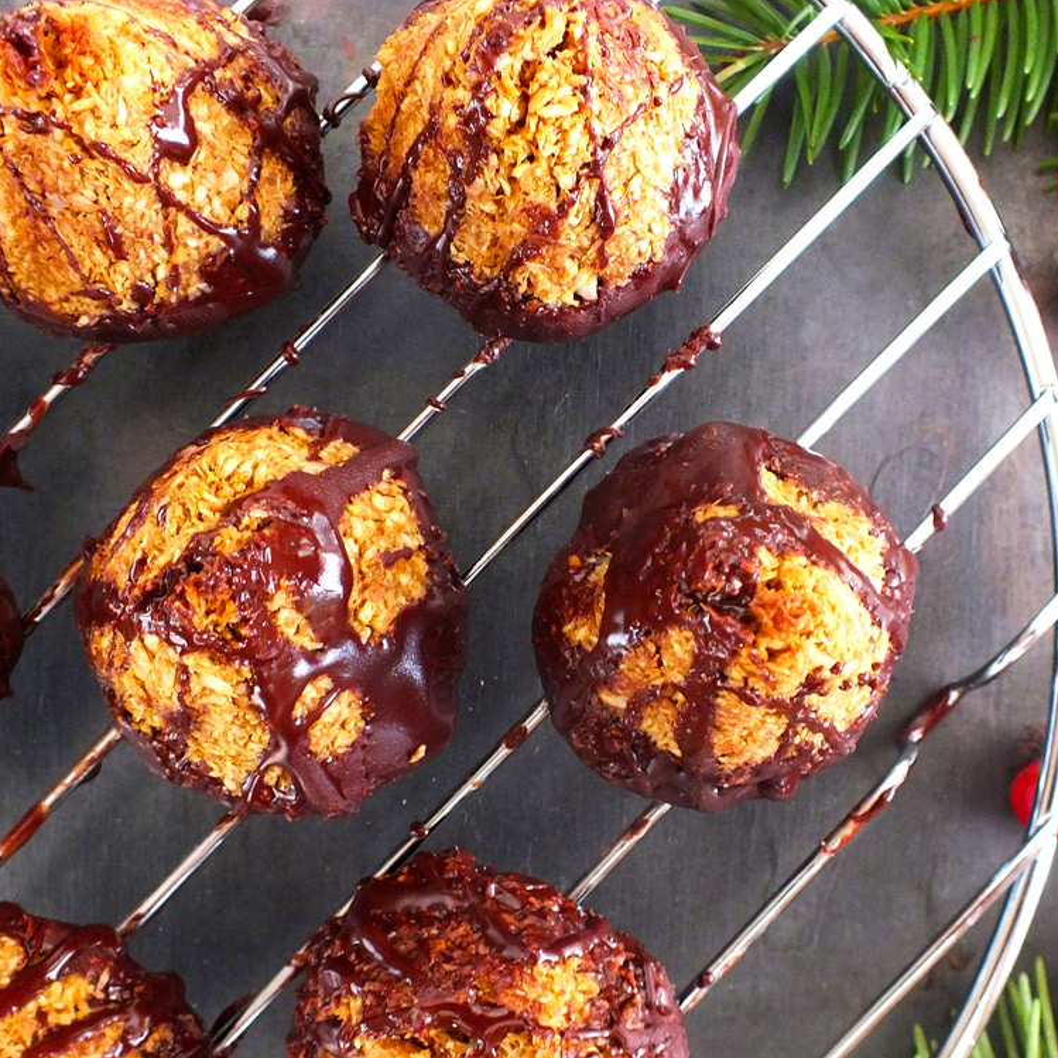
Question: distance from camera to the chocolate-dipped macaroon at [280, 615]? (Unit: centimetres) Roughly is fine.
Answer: 14

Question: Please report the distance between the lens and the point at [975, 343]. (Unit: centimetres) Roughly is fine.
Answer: 19

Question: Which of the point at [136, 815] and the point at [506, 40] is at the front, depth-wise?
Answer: point at [506, 40]

